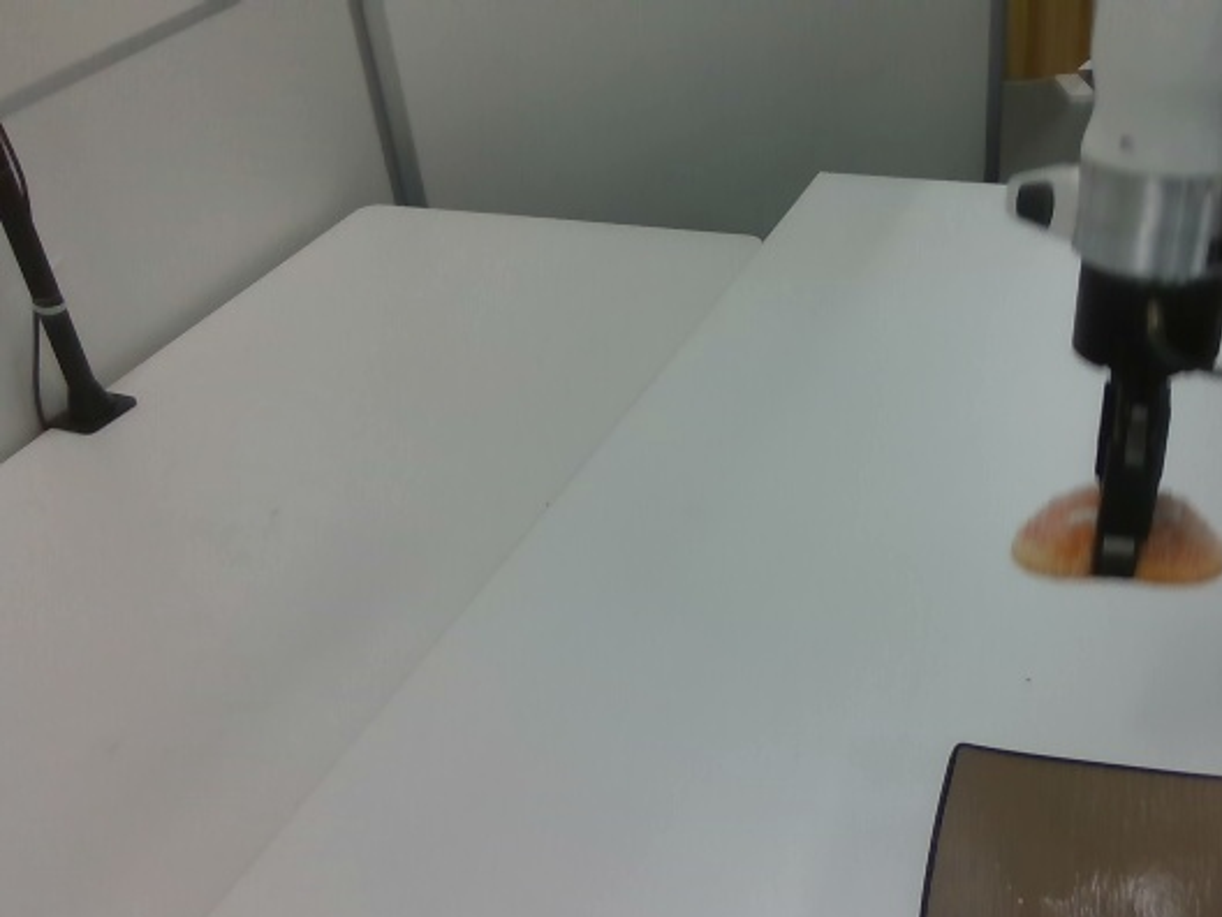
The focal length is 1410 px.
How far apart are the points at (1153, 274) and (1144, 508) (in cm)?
12.3
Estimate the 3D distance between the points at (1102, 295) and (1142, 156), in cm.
7.5
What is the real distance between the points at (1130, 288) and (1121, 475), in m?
0.094
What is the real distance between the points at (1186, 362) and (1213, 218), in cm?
7.7
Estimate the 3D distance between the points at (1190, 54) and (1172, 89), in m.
0.017
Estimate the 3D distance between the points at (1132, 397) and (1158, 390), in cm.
1.3
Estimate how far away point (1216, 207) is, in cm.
66.3
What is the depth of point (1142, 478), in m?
0.715
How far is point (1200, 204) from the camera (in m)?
0.661
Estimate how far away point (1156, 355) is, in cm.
70.8
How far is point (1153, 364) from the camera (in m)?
0.711
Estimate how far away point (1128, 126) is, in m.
0.660
